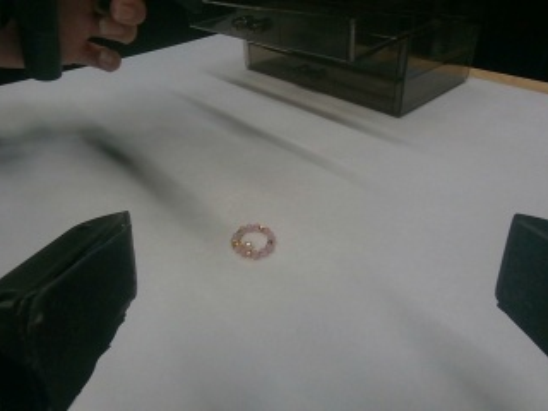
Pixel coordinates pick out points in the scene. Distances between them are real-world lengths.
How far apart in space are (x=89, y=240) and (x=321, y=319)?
132 mm

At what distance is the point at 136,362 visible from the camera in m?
0.165

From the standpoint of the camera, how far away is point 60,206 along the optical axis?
0.266 meters

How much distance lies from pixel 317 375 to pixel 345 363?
1.3 centimetres

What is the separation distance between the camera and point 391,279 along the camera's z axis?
0.193 meters

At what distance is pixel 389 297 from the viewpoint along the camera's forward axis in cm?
18.4

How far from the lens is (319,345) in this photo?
0.166m

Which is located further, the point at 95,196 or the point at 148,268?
the point at 95,196

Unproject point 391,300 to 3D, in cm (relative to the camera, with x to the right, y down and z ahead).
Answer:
(5.8, 4.7, 18.2)

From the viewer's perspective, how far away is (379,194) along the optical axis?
0.253m

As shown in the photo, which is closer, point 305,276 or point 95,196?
point 305,276

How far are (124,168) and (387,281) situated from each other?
0.223m

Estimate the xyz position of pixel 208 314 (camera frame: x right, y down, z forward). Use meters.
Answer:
(-0.032, 0.053, 0.183)

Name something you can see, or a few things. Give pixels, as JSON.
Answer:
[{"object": "ring", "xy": [254, 240]}]

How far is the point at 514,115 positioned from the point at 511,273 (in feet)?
1.059

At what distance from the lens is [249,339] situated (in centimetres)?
17.0

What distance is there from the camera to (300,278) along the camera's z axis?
0.197 m

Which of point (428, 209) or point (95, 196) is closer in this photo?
point (428, 209)
